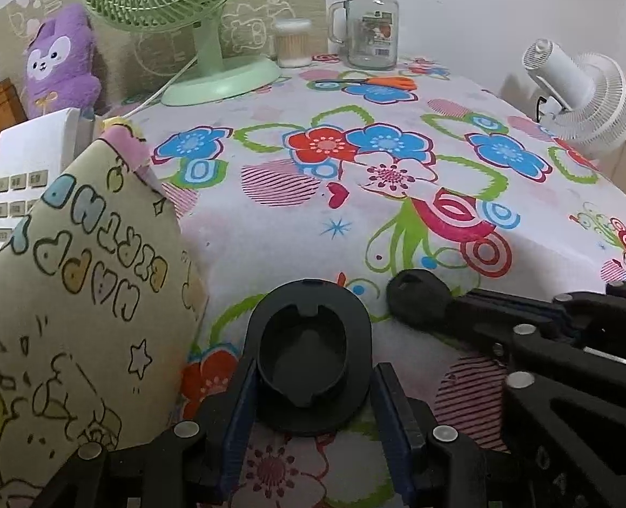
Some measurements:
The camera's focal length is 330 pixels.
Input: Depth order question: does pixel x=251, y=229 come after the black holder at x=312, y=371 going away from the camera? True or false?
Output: True
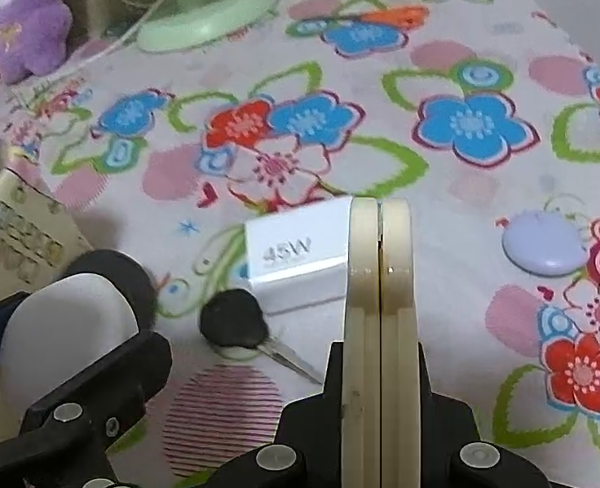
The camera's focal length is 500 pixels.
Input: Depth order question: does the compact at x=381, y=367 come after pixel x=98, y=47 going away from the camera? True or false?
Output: False
